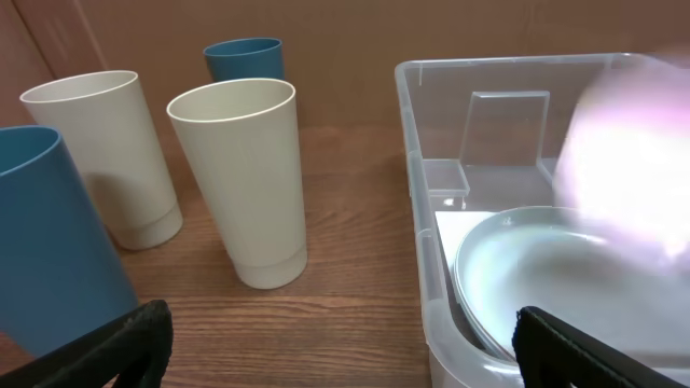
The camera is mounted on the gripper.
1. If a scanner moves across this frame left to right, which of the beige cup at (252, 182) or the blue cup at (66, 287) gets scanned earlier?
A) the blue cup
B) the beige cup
A
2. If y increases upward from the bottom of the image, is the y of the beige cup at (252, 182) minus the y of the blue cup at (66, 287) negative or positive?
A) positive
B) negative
A
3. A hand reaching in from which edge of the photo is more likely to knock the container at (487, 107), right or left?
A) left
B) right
B
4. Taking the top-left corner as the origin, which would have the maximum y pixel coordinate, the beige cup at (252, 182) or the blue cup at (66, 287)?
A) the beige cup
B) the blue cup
B
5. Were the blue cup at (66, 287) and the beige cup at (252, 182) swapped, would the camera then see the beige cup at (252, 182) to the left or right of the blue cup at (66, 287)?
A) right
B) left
B
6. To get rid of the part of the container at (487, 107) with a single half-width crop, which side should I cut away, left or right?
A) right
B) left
A
